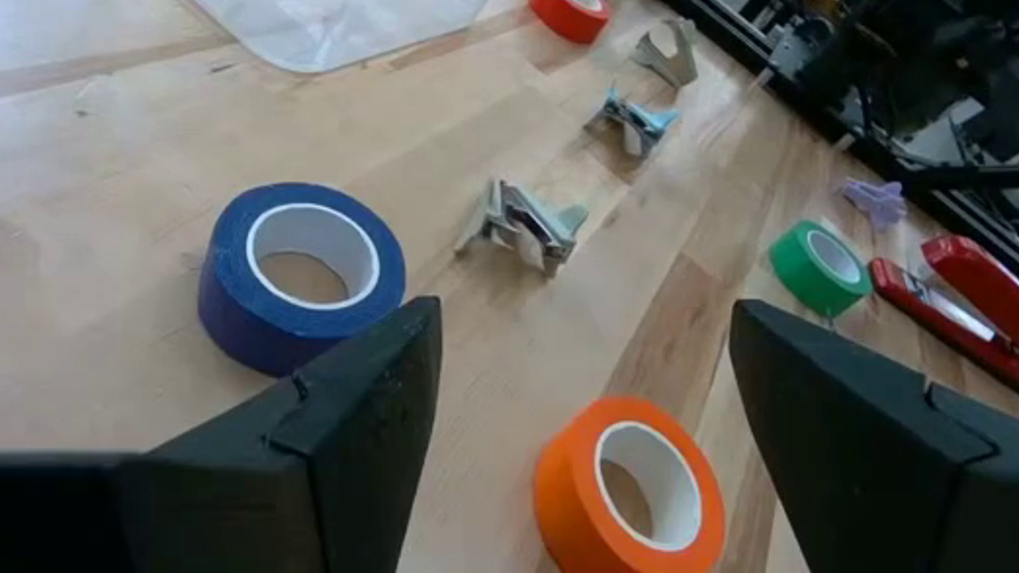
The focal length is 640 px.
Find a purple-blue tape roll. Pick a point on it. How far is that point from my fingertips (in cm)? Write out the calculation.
Where the fingertips would meet: at (589, 336), depth ≈ 11.0 cm
Purple-blue tape roll: at (272, 329), depth ≈ 18.4 cm
Forward = object depth - fingertip depth = 18.4 - 11.0 = 7.4 cm
Right of the fingertips ≈ -8.5 cm
Down from the fingertips ≈ 1.1 cm
Straight-line distance = √(forward² + right² + down²) = √(7.4² + (-8.5)² + 1.1²) = 11.3 cm
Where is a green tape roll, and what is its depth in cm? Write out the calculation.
Location: (820, 268)
Edges: (785, 236), (852, 302)
Span in the image = √((852 - 785)² + (302 - 236)²) = 94 px
Real span ≈ 5.7 cm
Depth = focal length × real span / span in the image = 640 × 5.7 / 94 = 38.8 cm
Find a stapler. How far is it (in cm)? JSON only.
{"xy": [1016, 339], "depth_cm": 46.5}
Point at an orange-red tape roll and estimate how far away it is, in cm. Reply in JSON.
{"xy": [624, 433], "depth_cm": 22.8}
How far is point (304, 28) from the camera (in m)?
0.284
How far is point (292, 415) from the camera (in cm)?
6.5
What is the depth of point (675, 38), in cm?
53.7
